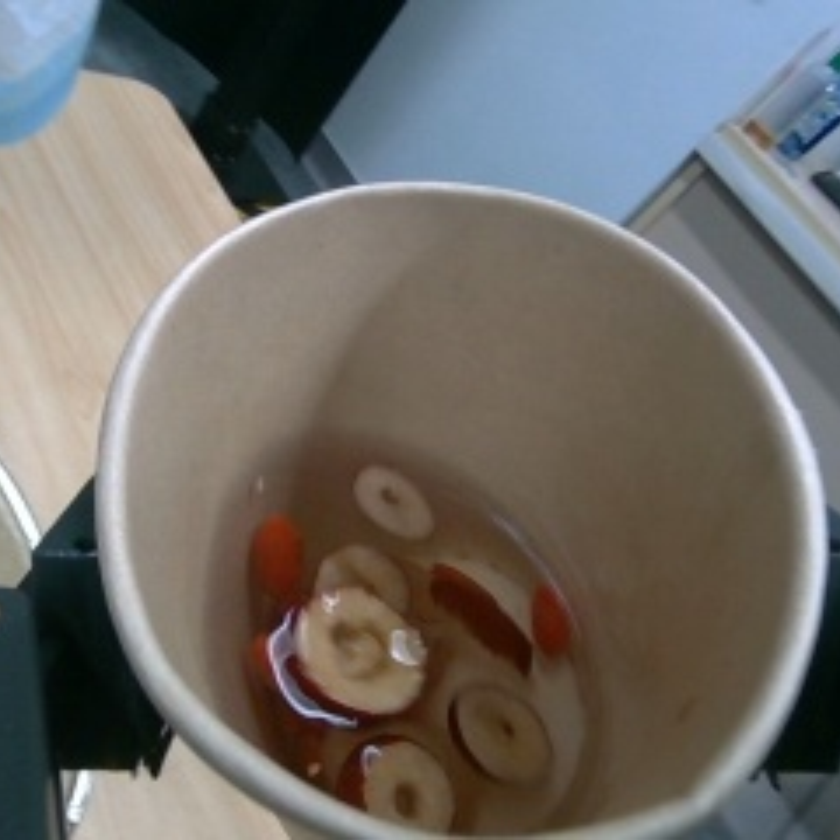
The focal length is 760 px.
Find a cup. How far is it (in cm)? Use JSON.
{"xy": [495, 351], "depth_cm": 11.2}
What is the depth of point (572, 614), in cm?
11.5
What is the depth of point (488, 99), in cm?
155.7
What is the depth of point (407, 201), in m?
0.094
